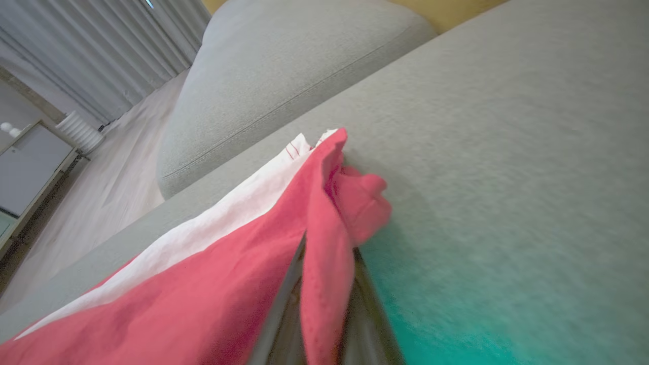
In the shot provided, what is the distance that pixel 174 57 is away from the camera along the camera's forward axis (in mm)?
2777

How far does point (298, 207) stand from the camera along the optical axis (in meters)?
0.128

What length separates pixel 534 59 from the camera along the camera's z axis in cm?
16.8

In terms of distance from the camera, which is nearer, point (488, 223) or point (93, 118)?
point (488, 223)

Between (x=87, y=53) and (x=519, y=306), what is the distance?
393.1cm

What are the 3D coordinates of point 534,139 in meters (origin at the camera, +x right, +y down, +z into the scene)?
(0.109, -0.033, 0.127)

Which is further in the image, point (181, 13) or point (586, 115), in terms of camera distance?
point (181, 13)

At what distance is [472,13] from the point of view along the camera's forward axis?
34.5 cm

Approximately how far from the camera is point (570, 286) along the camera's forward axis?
8.5cm

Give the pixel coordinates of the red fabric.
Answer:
(329, 238)

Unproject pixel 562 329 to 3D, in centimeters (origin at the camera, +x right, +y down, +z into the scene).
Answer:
(7.9, 4.2, 7.9)

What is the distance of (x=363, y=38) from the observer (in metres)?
0.378

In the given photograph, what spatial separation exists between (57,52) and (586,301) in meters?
4.065

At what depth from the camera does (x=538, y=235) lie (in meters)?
0.099

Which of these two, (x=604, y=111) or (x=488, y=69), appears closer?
(x=604, y=111)

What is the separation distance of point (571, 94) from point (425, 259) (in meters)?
0.132

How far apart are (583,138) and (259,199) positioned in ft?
0.595

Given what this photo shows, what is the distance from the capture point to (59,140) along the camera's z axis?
2.072m
